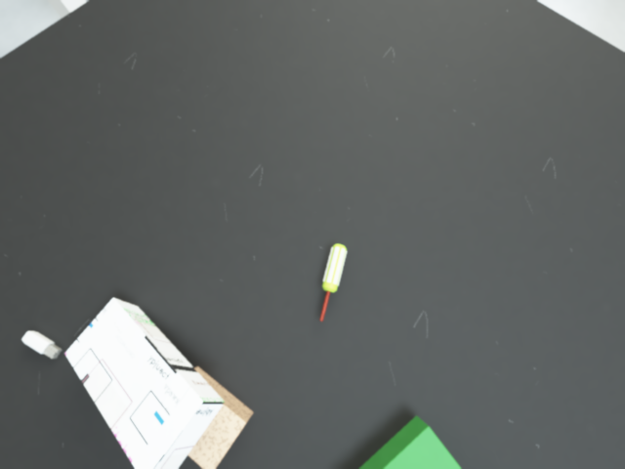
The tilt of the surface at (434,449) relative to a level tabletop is 0°.
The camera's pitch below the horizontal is 74°.
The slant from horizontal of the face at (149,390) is 21°.
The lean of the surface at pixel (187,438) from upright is 21°.
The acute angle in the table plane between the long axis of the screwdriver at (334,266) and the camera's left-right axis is 75°.
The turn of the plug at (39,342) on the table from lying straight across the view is 27°.
